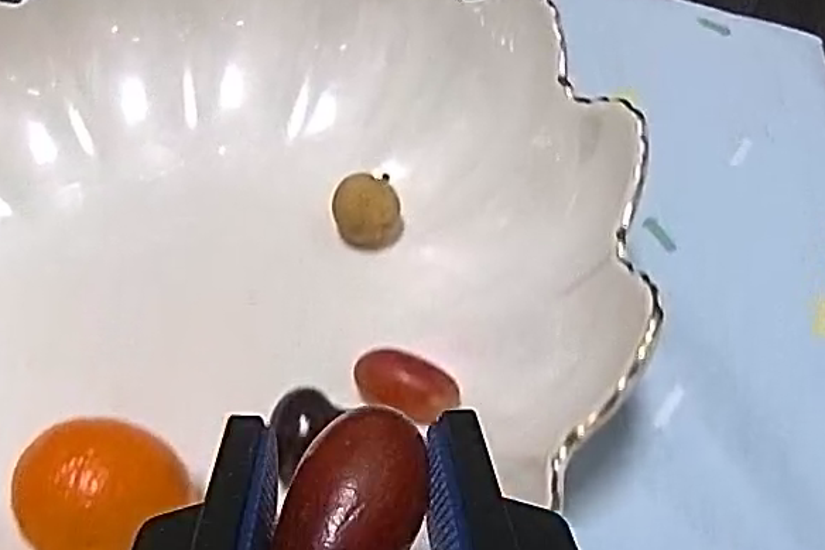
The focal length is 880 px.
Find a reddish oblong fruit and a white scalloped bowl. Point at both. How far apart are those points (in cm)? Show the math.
Reddish oblong fruit: pixel (353, 505), depth ~ 10.9 cm
White scalloped bowl: pixel (79, 211), depth ~ 31.7 cm
Gap in the image plane ~ 10.8 cm
Depth gap = 31.7 - 10.9 = 20.8 cm
Total distance = sqrt(gap in the image plane**2 + depth gap**2) = sqrt(10.8**2 + 20.8**2) = 23.4 cm
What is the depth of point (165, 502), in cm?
20.1
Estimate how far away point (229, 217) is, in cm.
31.0
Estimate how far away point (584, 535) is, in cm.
22.0
